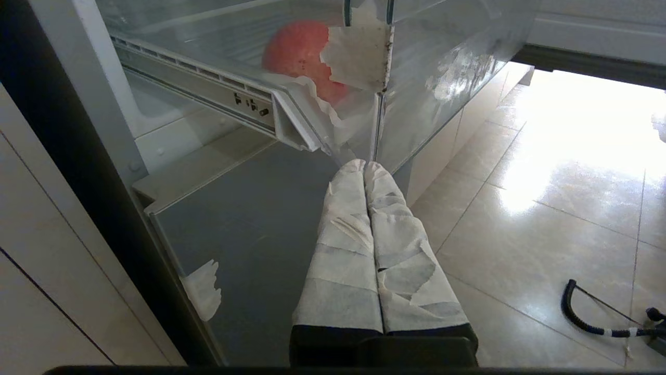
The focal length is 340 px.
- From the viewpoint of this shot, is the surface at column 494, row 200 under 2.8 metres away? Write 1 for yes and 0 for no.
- 1
